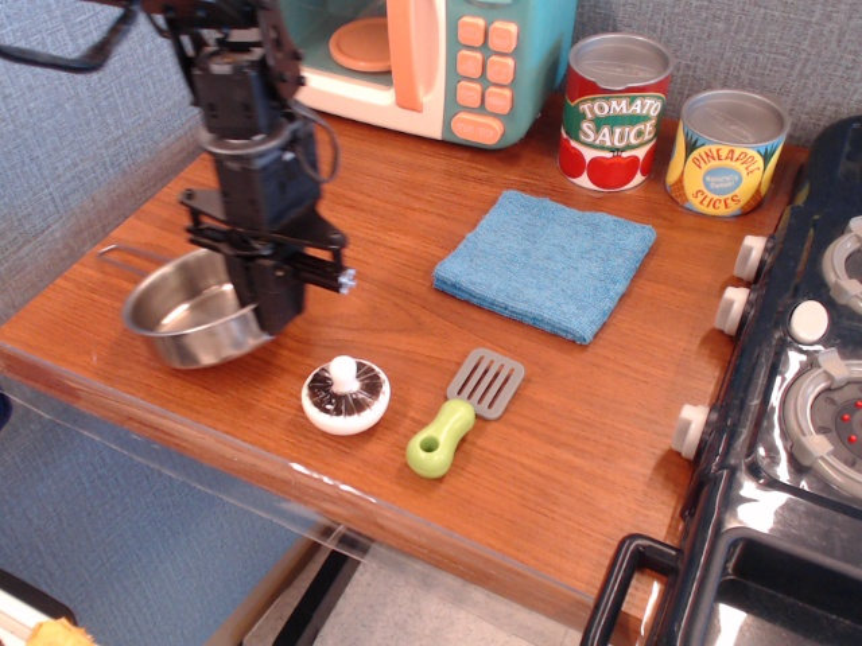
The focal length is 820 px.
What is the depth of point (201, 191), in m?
0.424
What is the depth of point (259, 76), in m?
0.352
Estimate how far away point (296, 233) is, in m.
0.388
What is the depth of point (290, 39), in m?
0.366
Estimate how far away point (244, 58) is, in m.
0.353
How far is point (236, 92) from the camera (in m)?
0.354
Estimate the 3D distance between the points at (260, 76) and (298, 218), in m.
0.073
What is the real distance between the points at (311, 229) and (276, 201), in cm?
2.1
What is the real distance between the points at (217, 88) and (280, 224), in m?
0.071
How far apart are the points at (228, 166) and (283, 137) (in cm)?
3.0
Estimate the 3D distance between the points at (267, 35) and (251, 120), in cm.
3.9
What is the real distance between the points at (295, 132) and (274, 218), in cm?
4.2
